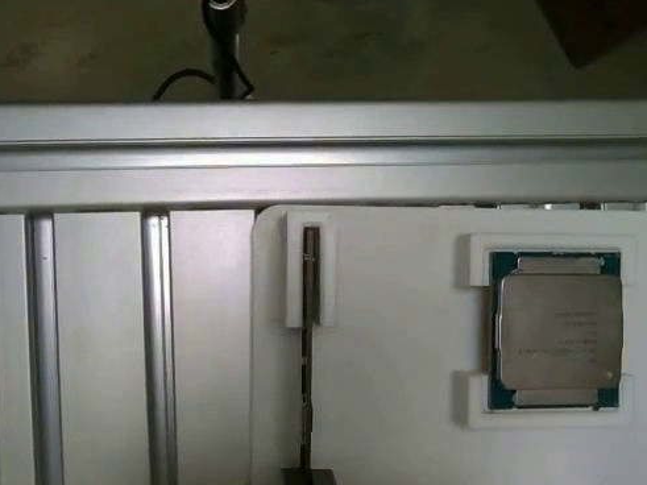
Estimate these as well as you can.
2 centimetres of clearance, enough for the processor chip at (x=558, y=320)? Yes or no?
No
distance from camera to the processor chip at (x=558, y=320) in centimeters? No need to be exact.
About 17 centimetres
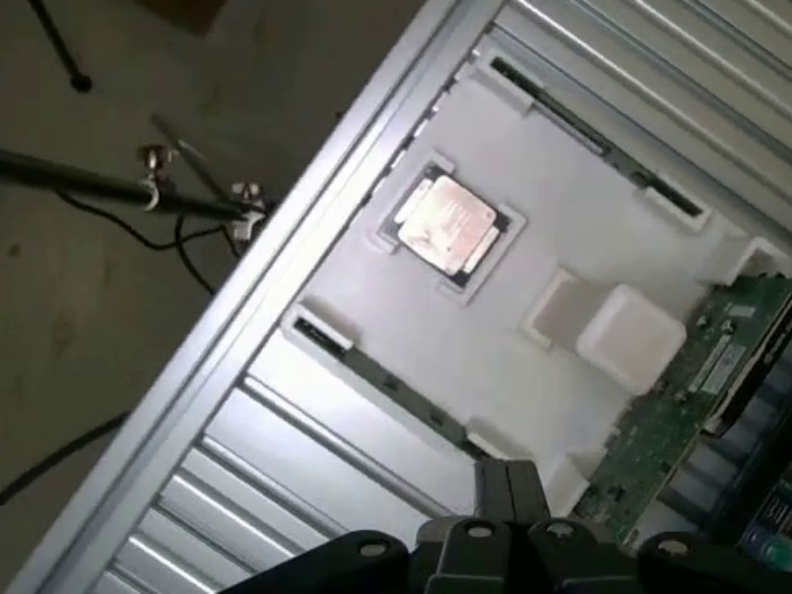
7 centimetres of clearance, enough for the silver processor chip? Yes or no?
Yes
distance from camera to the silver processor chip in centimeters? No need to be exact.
About 34 centimetres
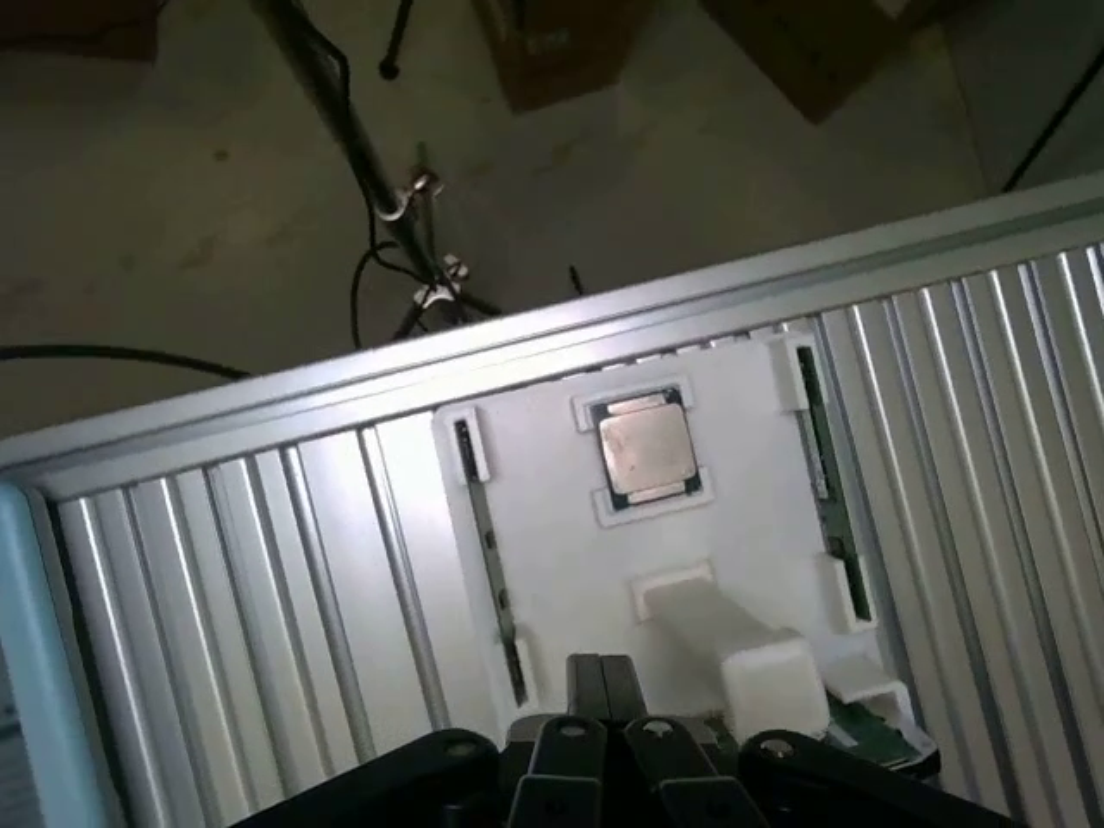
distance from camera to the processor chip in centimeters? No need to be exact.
About 33 centimetres
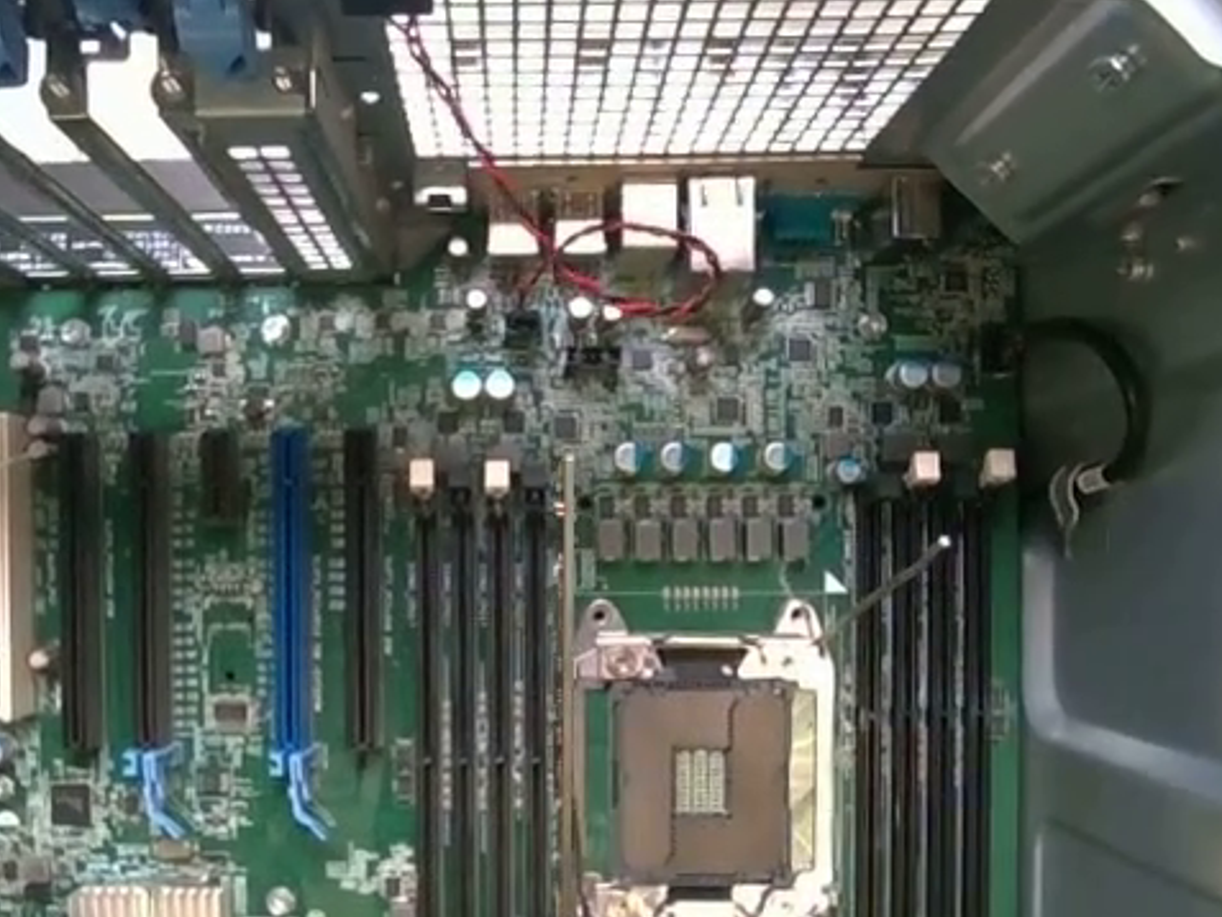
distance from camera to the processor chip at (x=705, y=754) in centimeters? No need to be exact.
About 29 centimetres
